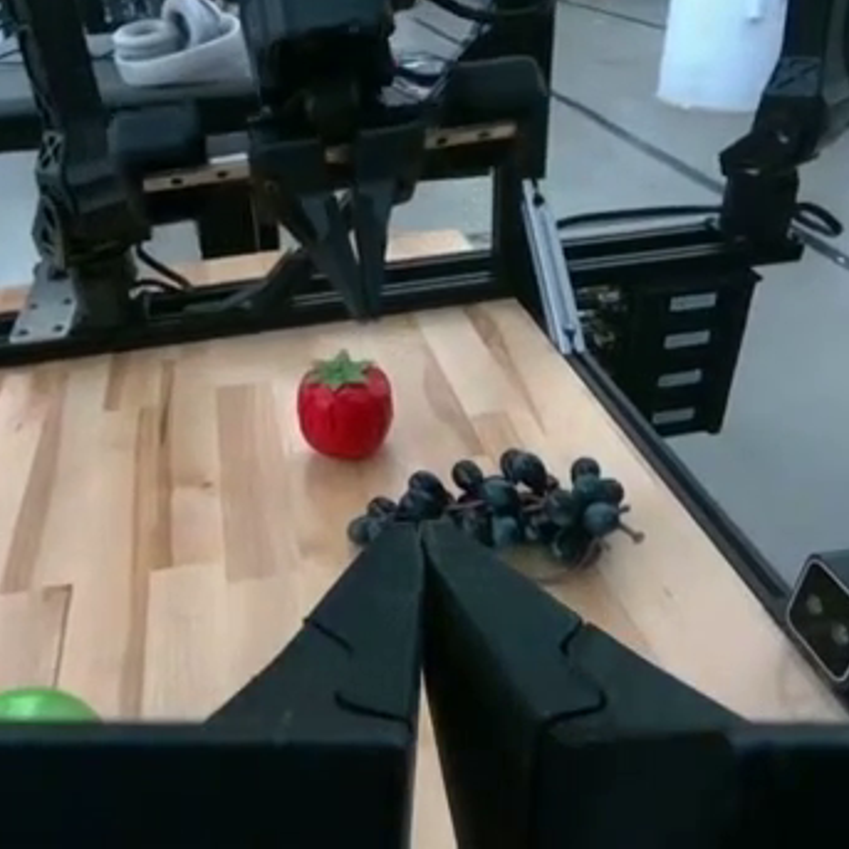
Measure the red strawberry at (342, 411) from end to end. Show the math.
Actual span: about 6.6 cm
Edges: (327, 457), (359, 361)
Span in the image = sqrt((359 - 327)^2 + (457 - 361)^2) = 101 px
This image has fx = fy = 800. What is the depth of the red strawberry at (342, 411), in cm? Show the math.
Depth = focal length * actual span / span in the image = 800 * 6.6 / 101 = 52.3 cm
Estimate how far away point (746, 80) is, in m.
4.016
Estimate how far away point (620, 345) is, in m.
0.775
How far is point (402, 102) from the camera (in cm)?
34.5
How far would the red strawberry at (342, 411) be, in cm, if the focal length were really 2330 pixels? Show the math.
Depth = focal length * actual span / span in the image = 2330 * 6.6 / 101 = 152.3 cm
